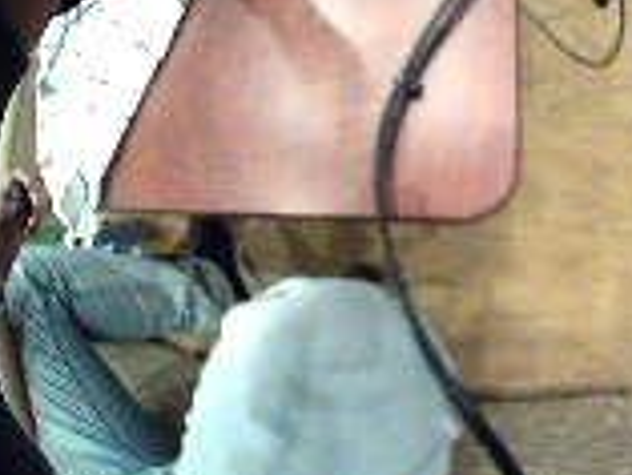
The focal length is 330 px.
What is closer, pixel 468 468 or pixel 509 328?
pixel 468 468

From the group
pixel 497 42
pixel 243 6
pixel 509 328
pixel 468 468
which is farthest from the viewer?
pixel 509 328

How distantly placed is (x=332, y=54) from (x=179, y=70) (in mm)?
151

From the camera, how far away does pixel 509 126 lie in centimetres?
15.7

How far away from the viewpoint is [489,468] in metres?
0.375

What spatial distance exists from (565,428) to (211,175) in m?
0.620

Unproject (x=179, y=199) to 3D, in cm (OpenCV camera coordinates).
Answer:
(-11.5, -2.6, 26.3)

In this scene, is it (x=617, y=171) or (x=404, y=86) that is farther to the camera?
(x=617, y=171)

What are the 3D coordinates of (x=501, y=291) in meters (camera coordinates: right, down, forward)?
(0.348, 0.117, 0.568)

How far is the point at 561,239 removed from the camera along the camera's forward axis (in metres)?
0.496

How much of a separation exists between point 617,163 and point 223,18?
26.55 inches

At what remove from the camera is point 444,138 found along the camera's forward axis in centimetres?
17.3

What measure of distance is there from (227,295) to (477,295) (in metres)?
0.520

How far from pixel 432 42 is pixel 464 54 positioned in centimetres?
2.2

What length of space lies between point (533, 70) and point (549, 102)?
80 mm

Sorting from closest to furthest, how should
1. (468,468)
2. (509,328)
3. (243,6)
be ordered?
1. (243,6)
2. (468,468)
3. (509,328)

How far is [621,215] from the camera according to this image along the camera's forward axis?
1.389 ft

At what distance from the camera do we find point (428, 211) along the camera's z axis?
0.593 feet

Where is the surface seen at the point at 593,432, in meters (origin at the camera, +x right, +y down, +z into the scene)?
(0.400, 0.356, 0.347)

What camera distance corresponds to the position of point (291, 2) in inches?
8.18

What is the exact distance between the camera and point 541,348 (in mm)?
527

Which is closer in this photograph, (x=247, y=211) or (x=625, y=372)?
(x=247, y=211)

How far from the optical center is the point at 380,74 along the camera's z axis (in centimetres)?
18.3
